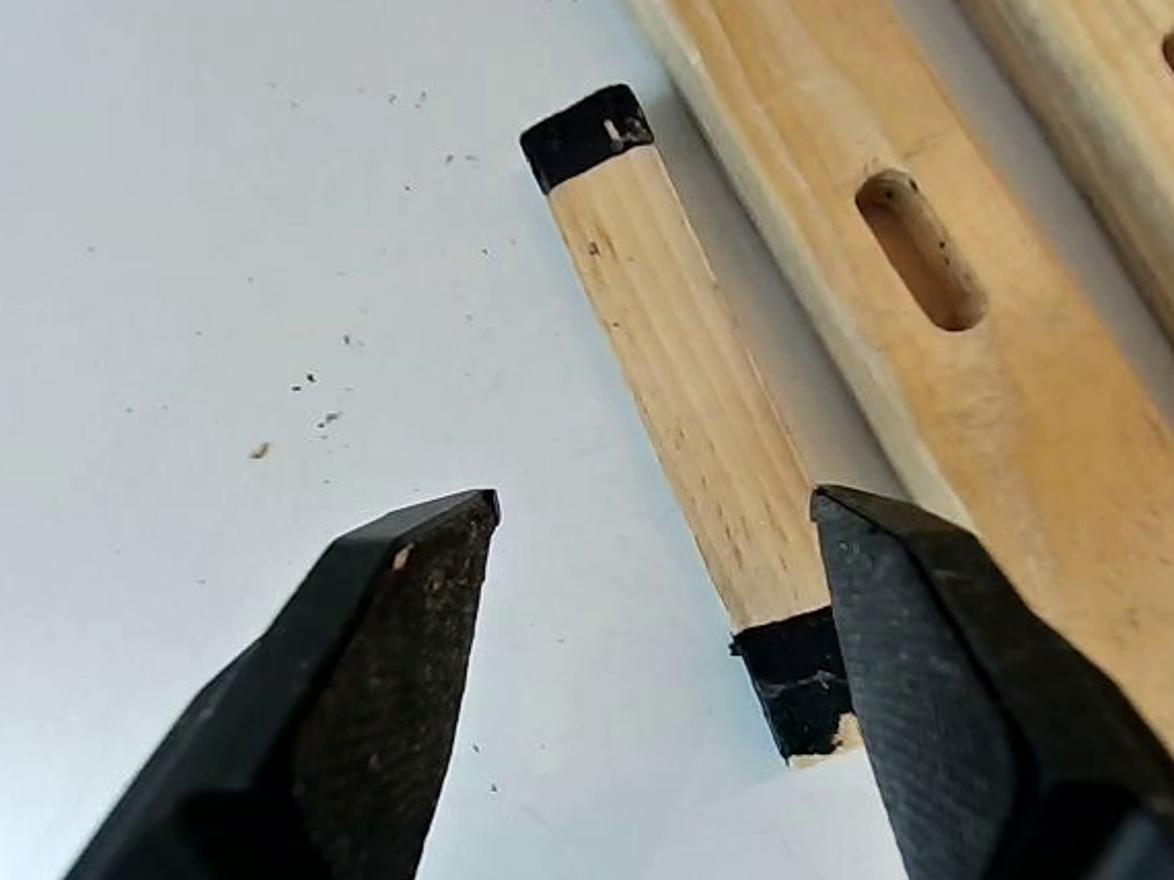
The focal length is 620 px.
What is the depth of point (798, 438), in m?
0.14
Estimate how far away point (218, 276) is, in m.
0.17
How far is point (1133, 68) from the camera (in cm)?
12.4
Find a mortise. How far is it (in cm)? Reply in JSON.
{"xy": [915, 241], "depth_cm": 13.2}
